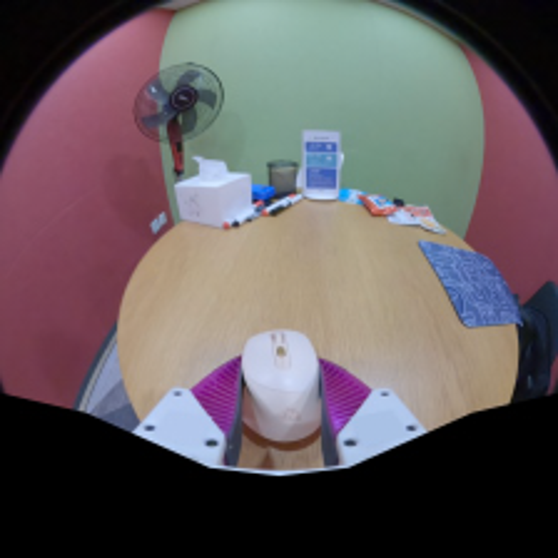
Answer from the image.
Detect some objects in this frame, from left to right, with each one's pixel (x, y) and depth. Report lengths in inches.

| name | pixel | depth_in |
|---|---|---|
| white wall socket | [158, 222] | 54.6 |
| white tissue box | [227, 198] | 16.7 |
| orange snack packet | [377, 205] | 20.1 |

